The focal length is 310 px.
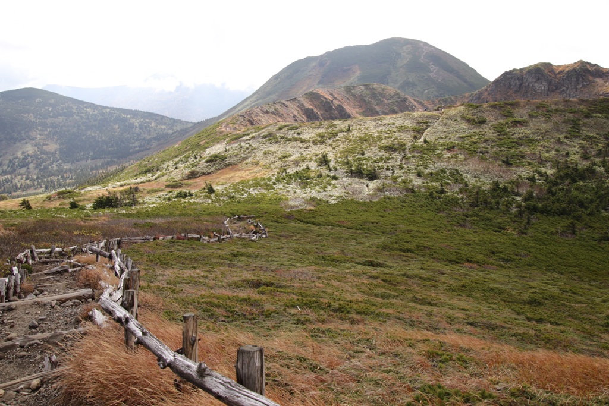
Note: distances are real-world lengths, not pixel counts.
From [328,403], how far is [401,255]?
80.9 feet

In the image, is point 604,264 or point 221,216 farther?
point 221,216

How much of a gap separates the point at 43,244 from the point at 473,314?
25.2 meters

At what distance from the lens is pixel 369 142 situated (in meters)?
74.4

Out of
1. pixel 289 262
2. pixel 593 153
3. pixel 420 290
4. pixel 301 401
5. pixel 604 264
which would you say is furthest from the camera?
pixel 593 153

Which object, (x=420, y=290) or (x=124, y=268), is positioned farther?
(x=420, y=290)

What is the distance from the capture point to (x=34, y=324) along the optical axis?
881cm

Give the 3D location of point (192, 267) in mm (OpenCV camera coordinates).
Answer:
(-7197, 4146, 19734)

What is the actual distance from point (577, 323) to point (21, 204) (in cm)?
6560

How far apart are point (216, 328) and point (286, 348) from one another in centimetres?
275

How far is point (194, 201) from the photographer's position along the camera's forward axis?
159ft

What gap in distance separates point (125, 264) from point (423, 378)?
557 inches

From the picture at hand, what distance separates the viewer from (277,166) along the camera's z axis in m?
67.8

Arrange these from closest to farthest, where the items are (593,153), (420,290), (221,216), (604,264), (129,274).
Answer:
(129,274)
(420,290)
(604,264)
(221,216)
(593,153)

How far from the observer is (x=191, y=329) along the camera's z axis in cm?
512

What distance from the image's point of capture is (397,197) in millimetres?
49375

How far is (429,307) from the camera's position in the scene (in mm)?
16656

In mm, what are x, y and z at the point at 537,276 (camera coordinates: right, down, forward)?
(19456, 6147, 25484)

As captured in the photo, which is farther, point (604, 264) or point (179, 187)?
point (179, 187)

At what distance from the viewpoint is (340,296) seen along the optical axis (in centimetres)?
1636

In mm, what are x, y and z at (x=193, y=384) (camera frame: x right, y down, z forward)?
(-1688, 2760, 4652)

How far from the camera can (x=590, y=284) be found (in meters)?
24.5

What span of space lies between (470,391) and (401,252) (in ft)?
79.1
